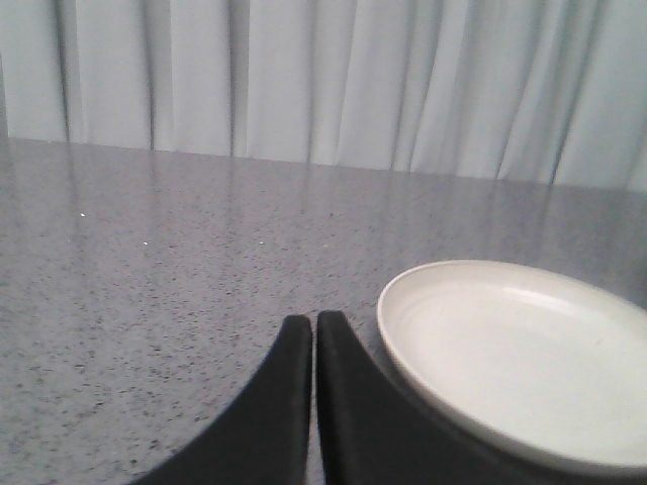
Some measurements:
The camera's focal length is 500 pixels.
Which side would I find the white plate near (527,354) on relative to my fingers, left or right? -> Right.
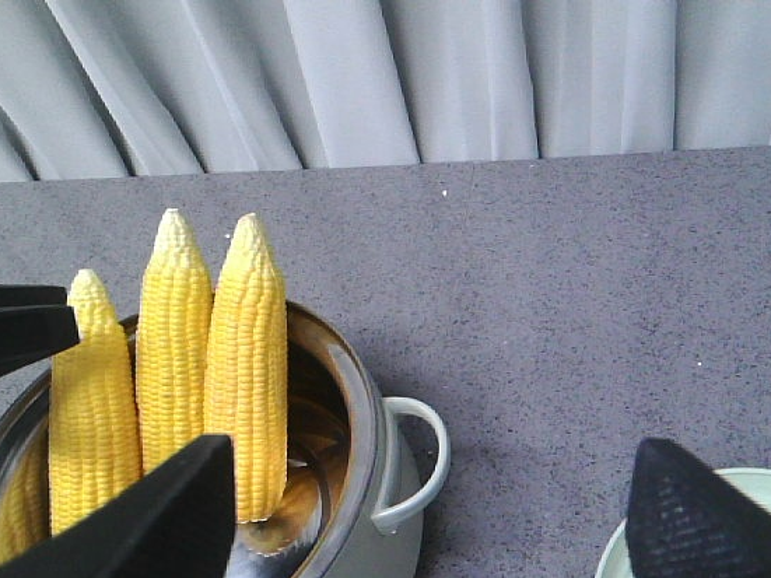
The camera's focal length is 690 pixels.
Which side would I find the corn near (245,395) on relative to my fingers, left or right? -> Left.
